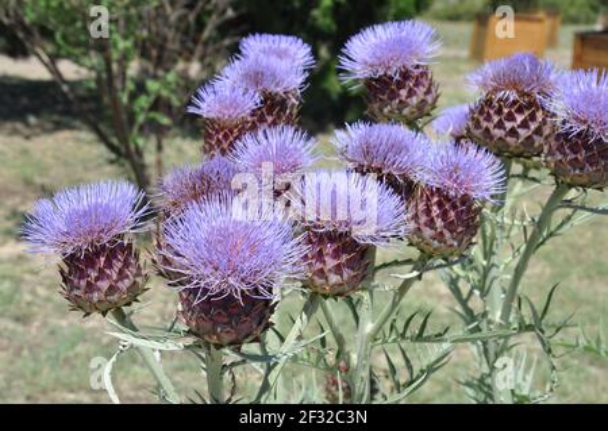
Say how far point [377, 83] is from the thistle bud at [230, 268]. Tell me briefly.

Roughly 269 mm.

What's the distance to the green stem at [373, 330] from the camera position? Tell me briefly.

Looks like 808 mm.

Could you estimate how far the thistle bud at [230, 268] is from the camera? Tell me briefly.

Close to 671 mm.

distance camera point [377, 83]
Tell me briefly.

Close to 892 mm.

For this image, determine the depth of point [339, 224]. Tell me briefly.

Maybe 733 mm.

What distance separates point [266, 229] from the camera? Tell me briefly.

682 mm, roughly.

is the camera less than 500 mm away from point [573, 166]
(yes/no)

No

